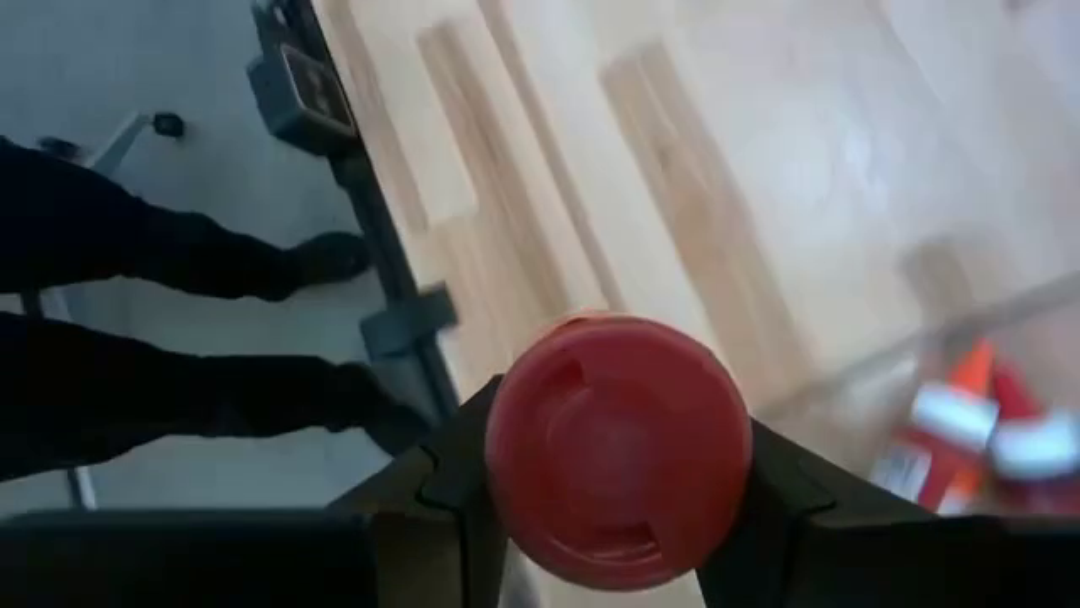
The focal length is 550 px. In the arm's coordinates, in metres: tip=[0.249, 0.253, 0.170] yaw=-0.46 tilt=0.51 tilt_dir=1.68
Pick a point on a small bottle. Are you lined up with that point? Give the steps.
Small bottle: at (616, 448)
Spot straight below the gripper: (594, 399)
Error right in the picture ≈ 0.010 m
Error up in the picture ≈ -0.003 m
Picture right, in the arm's axes = (cos(yaw), sin(yaw)) = (cos(-0.46), sin(-0.46)) = (0.896, -0.444)
Picture up, in the arm's axes = (-sin(yaw), cos(yaw)) = (0.444, 0.896)
Move = error right * picture right + error up * picture up = 0.010 * (0.896, -0.444) + (-0.003) * (0.444, 0.896) = (0.008, -0.007) m
Goal = tip + move = (0.249, 0.253) + (0.008, -0.007) = (0.257, 0.246) m
Length of the move = sqrt(0.008^2 + (-0.007)^2) = 0.011 m
Lined up (within 0.02 m)? 0.011 < 0.02, so yes
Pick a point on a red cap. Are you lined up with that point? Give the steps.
Red cap: at (616, 389)
Spot straight below the gripper: (594, 399)
Error right in the picture ≈ 0.011 m
Error up in the picture ≈ 0.005 m
Picture right, in the arm's axes = (cos(yaw), sin(yaw)) = (cos(-0.46), sin(-0.46)) = (0.896, -0.444)
Picture up, in the arm's axes = (-sin(yaw), cos(yaw)) = (0.444, 0.896)
Move = error right * picture right + error up * picture up = 0.011 * (0.896, -0.444) + 0.005 * (0.444, 0.896) = (0.012, 0.000) m
Goal = tip + move = (0.249, 0.253) + (0.012, 0.000) = (0.261, 0.253) m
Length of the move = sqrt(0.012^2 + 0.000^2) = 0.012 m
Lined up (within 0.02 m)? 0.012 < 0.02, so yes
